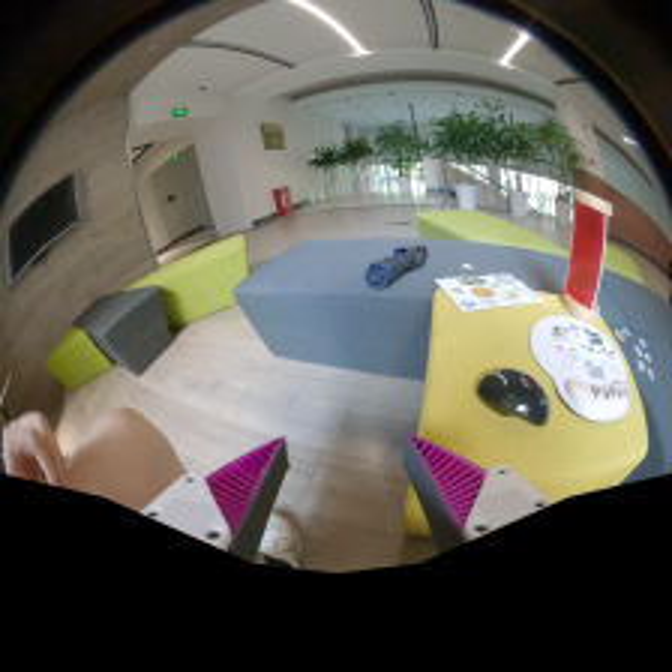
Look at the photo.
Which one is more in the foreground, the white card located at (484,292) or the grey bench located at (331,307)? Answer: The white card.
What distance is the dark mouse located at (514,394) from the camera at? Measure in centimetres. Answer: 23.1 cm.
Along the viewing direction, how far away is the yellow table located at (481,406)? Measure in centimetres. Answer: 26.9 cm.
